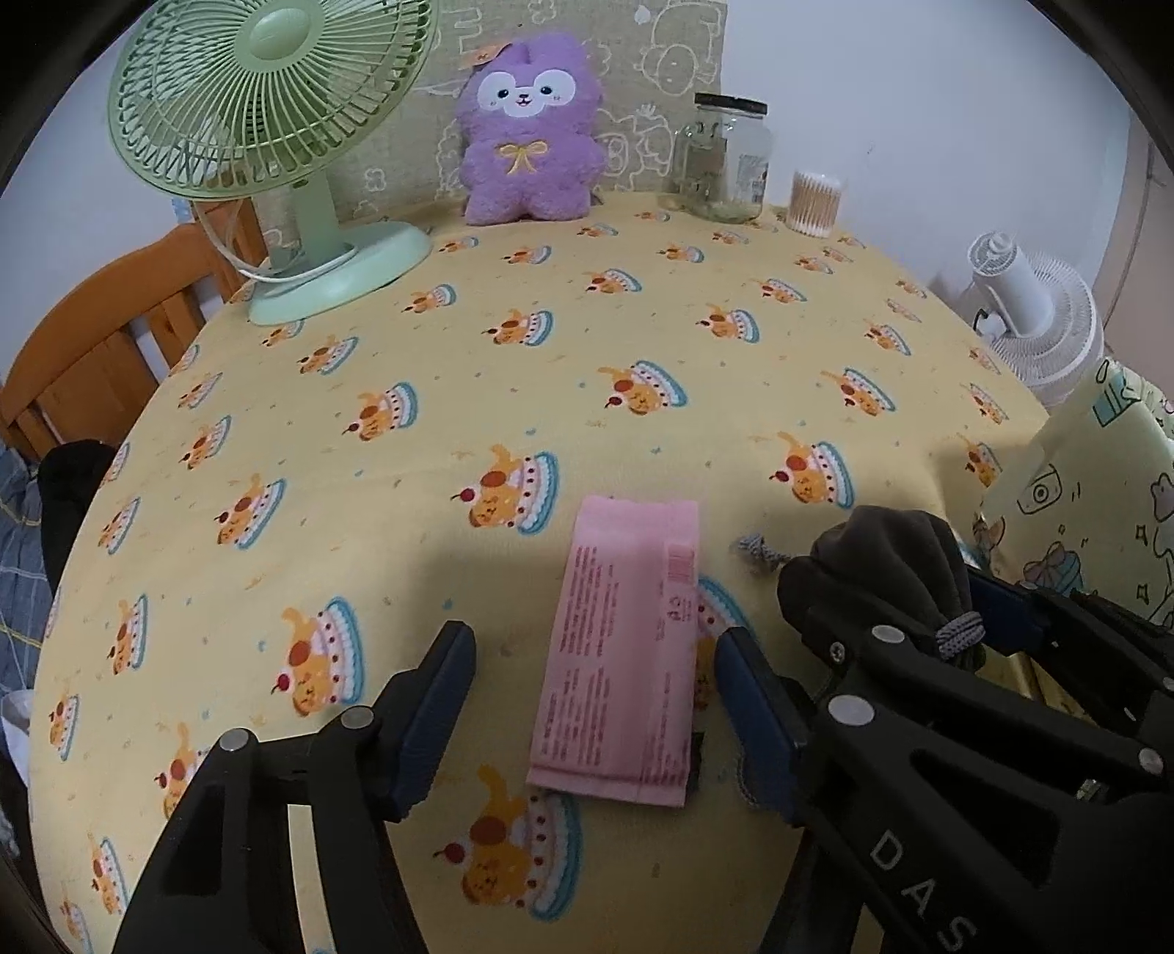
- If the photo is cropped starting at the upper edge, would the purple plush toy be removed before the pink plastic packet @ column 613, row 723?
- yes
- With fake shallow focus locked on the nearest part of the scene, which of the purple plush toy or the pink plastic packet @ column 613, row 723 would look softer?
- the purple plush toy
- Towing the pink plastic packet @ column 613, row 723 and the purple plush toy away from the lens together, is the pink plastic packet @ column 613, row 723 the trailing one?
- yes
